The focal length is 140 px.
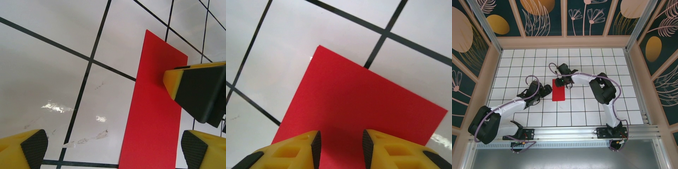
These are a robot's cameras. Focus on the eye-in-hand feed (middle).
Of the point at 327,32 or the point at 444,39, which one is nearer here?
the point at 444,39

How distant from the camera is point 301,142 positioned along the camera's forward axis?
0.073m

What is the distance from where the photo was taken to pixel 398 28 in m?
0.090

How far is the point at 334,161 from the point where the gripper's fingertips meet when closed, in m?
0.023

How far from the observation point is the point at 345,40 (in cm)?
10.0

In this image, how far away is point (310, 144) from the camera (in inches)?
2.80

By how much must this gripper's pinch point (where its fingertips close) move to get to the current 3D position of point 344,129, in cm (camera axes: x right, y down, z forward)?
(0.2, -0.4, 0.6)

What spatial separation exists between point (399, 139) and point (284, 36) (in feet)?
0.361

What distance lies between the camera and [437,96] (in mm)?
84

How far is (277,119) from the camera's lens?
116 millimetres

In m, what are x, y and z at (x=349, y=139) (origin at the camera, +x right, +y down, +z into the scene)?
(0.007, 0.038, 0.098)

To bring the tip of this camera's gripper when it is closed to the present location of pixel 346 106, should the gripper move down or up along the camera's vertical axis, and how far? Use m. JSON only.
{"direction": "up", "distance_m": 0.020}

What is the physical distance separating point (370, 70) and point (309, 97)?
0.165 ft

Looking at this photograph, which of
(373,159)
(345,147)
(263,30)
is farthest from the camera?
(263,30)

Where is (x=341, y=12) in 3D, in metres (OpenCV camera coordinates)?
(0.002, -0.053, 0.100)

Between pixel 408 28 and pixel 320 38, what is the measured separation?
6.1 centimetres

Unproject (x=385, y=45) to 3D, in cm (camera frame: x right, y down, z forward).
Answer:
(3.1, -2.7, 9.2)

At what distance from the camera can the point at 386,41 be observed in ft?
0.302

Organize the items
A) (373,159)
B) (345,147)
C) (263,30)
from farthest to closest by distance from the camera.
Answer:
(263,30)
(345,147)
(373,159)

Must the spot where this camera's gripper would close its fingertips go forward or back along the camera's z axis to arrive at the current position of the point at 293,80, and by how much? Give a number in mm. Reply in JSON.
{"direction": "forward", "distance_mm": 18}

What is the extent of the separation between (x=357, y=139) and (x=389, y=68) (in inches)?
2.08

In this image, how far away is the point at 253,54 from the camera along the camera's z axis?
12.3 cm

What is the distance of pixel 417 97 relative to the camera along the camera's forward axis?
0.282ft

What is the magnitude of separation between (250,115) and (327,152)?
77 millimetres

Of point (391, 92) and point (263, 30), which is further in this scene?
point (263, 30)

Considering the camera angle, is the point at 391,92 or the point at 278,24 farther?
the point at 278,24

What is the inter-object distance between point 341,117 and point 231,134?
110mm
